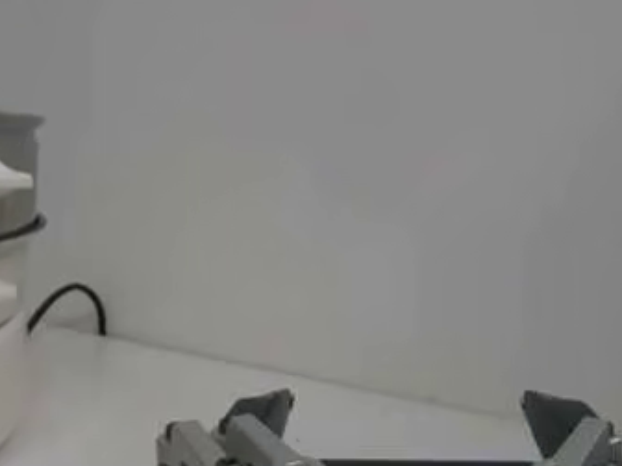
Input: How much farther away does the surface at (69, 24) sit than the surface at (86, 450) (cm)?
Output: about 21.1 cm
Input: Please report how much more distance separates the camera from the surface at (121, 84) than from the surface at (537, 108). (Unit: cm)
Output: about 13.6 cm
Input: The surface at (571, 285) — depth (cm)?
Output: about 50.3 cm
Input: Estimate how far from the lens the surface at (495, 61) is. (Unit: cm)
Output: about 50.6 cm
